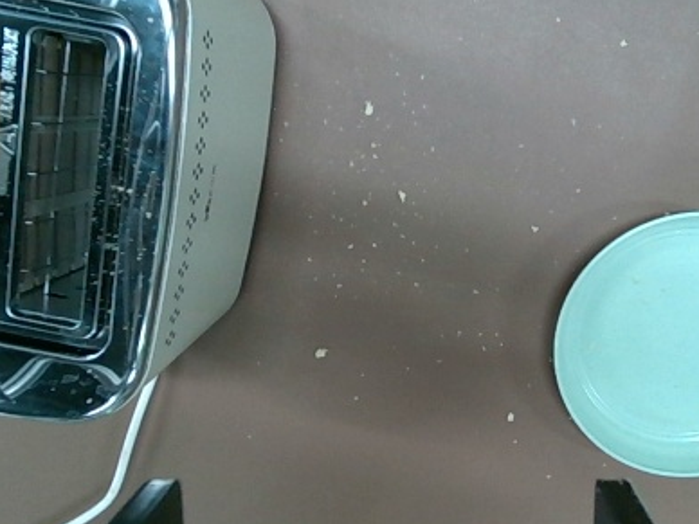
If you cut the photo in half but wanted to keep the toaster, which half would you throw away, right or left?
right
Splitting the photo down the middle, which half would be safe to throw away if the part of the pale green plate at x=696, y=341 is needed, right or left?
left
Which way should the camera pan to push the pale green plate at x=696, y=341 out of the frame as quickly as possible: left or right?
left
